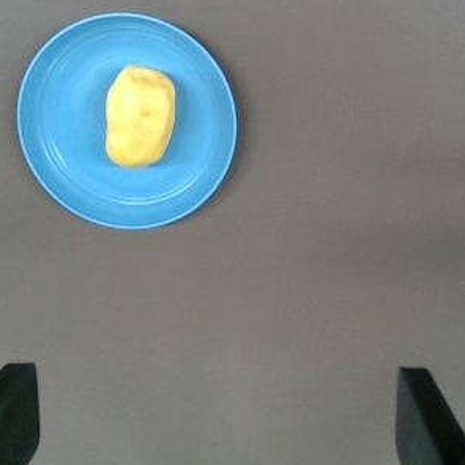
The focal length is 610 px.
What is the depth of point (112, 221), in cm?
58.0
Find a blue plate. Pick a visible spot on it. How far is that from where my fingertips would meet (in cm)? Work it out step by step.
Where the fingertips would meet: pixel (223, 380), depth ≈ 16.4 cm
Blue plate: pixel (68, 78), depth ≈ 56.1 cm
Ahead = object depth − fingertip depth = 56.1 − 16.4 = 39.7 cm
Right of the fingertips ≈ -16.9 cm
Down from the fingertips ≈ -13.4 cm
Total distance = √(ahead² + right² + down²) = √(39.7² + (-16.9)² + (-13.4)²) = 45.2 cm
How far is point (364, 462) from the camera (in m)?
0.665
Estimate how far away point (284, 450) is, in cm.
66.1
